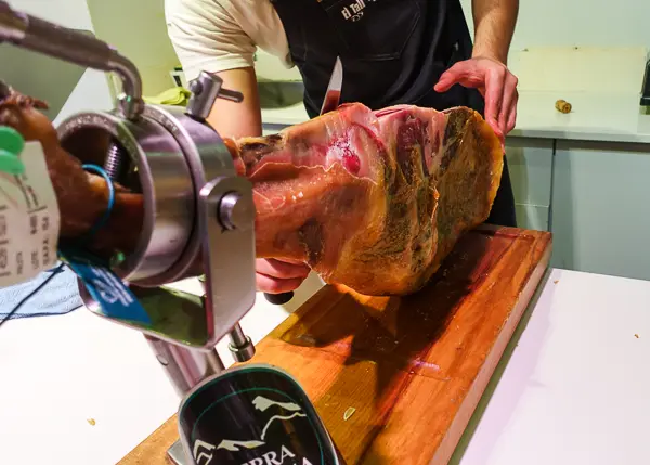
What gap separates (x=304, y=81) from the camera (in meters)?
1.39

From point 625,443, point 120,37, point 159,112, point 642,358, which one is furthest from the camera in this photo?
point 120,37

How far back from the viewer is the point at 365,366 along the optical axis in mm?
754

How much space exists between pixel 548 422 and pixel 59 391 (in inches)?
26.7

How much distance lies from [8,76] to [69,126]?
1651 millimetres

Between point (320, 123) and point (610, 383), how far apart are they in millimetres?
495

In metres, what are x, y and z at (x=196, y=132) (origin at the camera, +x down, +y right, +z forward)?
(-0.08, -0.10, 0.42)

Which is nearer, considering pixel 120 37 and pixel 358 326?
pixel 358 326

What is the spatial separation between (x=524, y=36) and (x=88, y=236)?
6.12 feet

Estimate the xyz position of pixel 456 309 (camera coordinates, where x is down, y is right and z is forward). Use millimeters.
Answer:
(116, 199, 847)

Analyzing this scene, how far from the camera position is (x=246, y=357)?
50 cm

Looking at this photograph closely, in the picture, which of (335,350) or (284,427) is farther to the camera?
(335,350)

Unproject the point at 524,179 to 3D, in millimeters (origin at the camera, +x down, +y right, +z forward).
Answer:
(-159, 597, 1672)

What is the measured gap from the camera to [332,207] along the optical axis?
0.67 metres

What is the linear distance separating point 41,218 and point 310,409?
0.29 metres

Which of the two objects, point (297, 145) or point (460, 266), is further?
point (460, 266)

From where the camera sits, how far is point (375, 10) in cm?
122

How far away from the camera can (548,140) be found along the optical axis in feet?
5.13

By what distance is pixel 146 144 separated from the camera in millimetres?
385

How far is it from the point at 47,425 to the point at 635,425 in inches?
29.6

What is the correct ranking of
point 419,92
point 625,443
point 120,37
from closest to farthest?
1. point 625,443
2. point 419,92
3. point 120,37

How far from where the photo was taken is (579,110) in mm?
1692

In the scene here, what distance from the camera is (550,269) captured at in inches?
40.0
